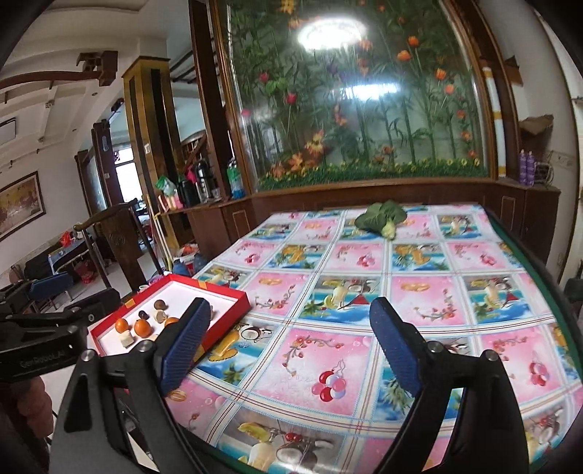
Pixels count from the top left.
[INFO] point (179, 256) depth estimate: 1955 mm
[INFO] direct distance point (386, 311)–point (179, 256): 2163 mm
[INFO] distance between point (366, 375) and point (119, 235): 1362 mm
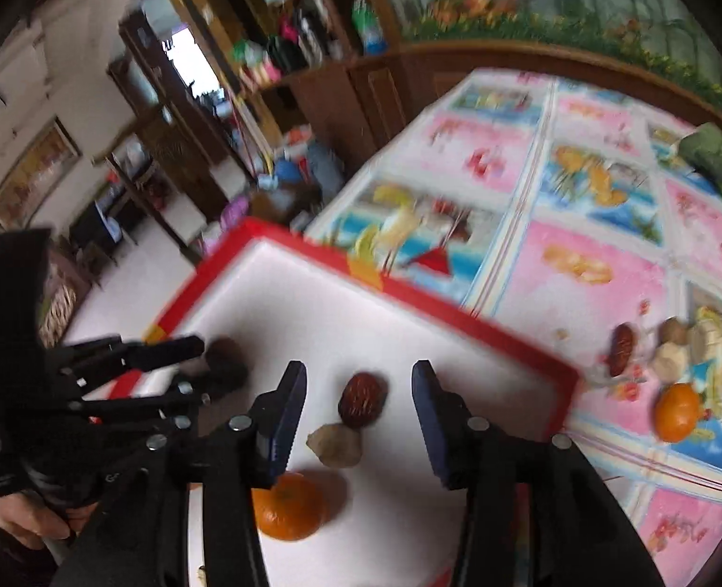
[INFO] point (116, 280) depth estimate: 2369 mm
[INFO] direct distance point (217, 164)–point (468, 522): 3790 mm
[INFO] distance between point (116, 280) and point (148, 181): 1282 mm
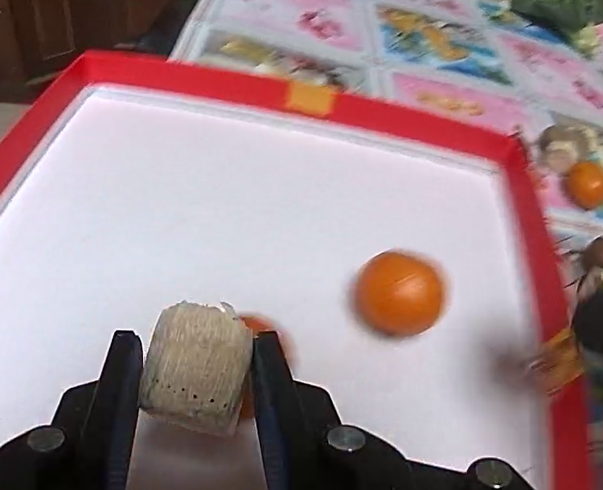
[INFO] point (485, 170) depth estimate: 282 mm
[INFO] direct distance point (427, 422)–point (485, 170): 163 mm
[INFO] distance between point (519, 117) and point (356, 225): 223 mm
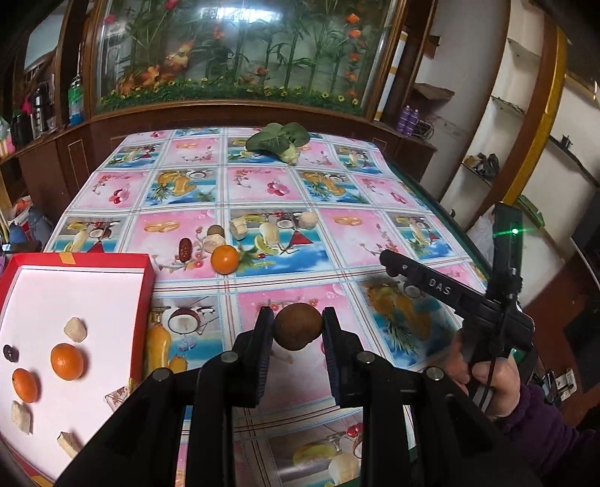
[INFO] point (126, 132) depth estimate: 906 mm
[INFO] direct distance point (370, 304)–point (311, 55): 1457 mm
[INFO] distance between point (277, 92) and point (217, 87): 353 mm
